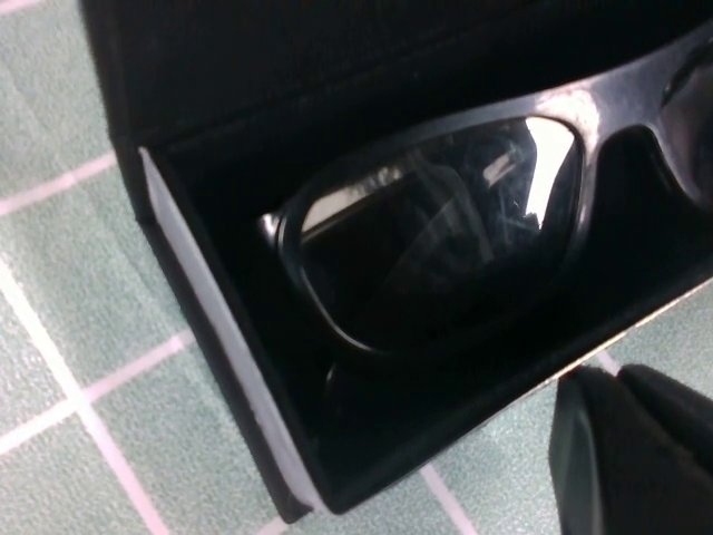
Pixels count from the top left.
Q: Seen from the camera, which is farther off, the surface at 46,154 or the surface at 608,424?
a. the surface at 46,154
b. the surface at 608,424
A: a
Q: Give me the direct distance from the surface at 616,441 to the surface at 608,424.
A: 5 mm.
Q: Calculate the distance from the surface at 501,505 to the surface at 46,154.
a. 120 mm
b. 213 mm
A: a
